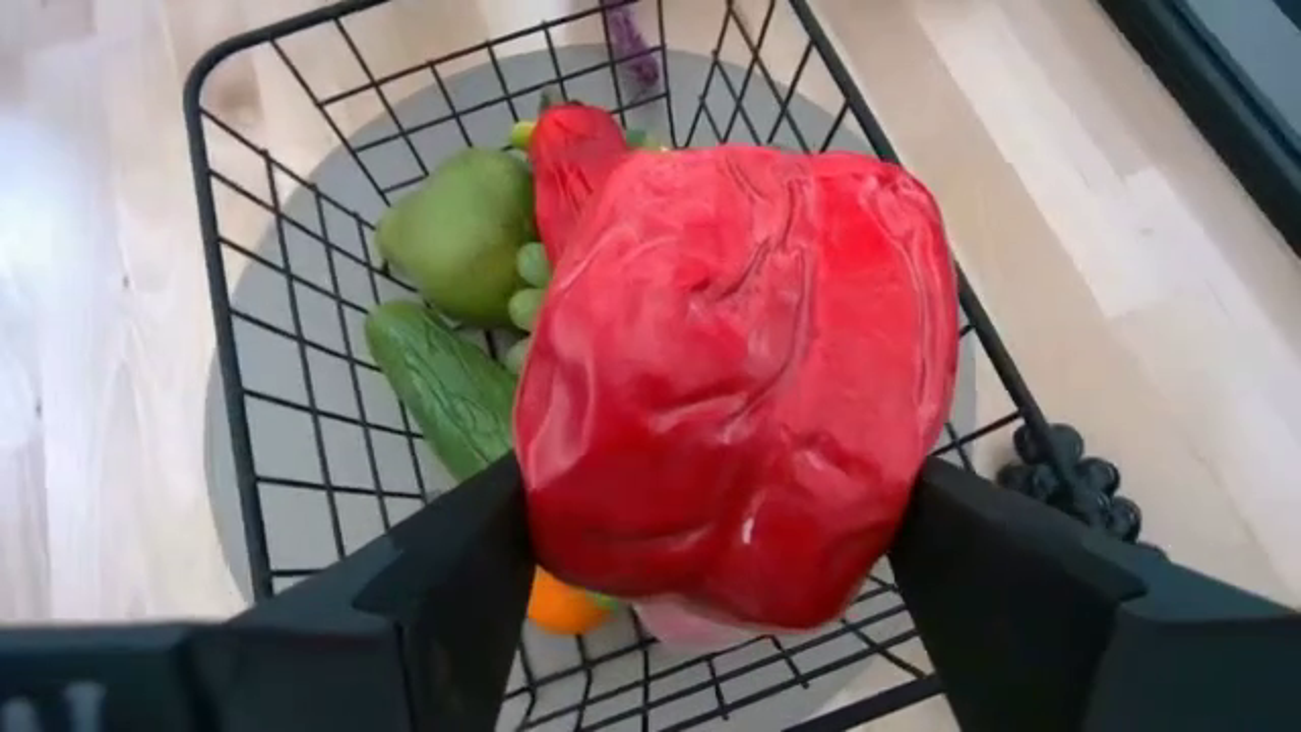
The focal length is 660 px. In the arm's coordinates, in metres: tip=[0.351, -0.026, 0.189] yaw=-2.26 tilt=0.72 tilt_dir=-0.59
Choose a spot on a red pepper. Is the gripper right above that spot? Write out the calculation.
Red pepper: at (734, 399)
Going straight down, the gripper lands at: (716, 477)
Offset right in the image ≈ 0.003 m
Offset up in the image ≈ 0.003 m
Image right, in the arm's axes = (cos(yaw), sin(yaw)) = (cos(-2.26), sin(-2.26)) = (-0.636, -0.772)
Image up, in the arm's axes = (-sin(yaw), cos(yaw)) = (0.772, -0.636)
Move = offset right · image right + offset up · image up = 0.003 · (-0.636, -0.772) + 0.003 · (0.772, -0.636) = (0.000, -0.004) m
Goal = tip + move = (0.351, -0.026) + (0.000, -0.004) = (0.351, -0.030) m
Distance to move = √(0.000² + (-0.004)²) = 0.004 m
Lined up (within 0.02 m)? 0.004 < 0.02, so yes
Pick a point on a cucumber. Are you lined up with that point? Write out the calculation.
Cucumber: at (454, 385)
Going straight down, the gripper lands at: (716, 477)
Offset right in the image ≈ -0.099 m
Offset up in the image ≈ 0.061 m
Image right, in the arm's axes = (cos(yaw), sin(yaw)) = (cos(-2.26), sin(-2.26)) = (-0.636, -0.772)
Image up, in the arm's axes = (-sin(yaw), cos(yaw)) = (0.772, -0.636)
Move = offset right · image right + offset up · image up = -0.099 · (-0.636, -0.772) + 0.061 · (0.772, -0.636) = (0.110, 0.038) m
Goal = tip + move = (0.351, -0.026) + (0.110, 0.038) = (0.461, 0.012) m
Distance to move = √(0.110² + 0.038²) = 0.116 m
Lined up (within 0.02 m)? 0.116 ≥ 0.02, so no
